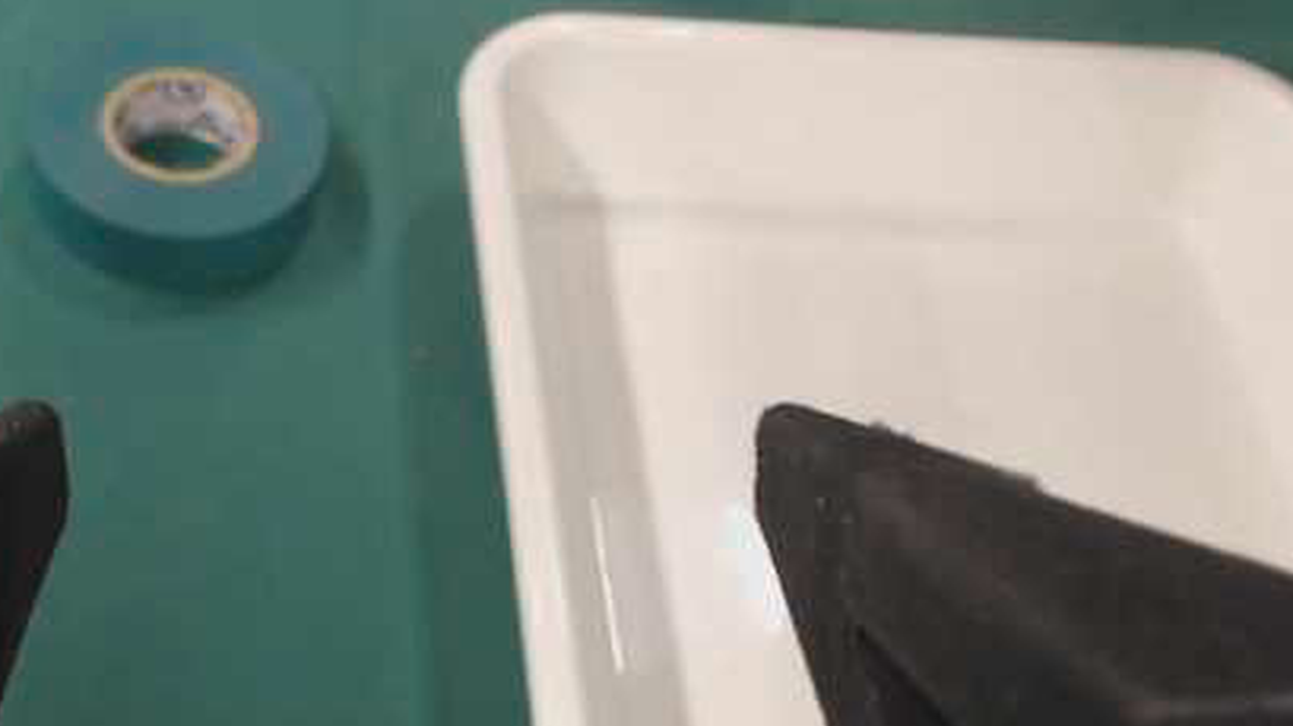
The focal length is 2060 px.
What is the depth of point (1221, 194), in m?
0.519
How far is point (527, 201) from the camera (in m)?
0.486
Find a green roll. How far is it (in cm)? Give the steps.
Position in the image: (175, 147)
Edges: (29, 137), (313, 187)
Size in pixels = √((313 - 29)² + (187 - 137)²) = 288 px
Physical size ≈ 6.5 cm
Depth = focal length × physical size / size in pixels = 2060 × 6.5 / 288 = 46.5 cm
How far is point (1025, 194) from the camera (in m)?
0.519
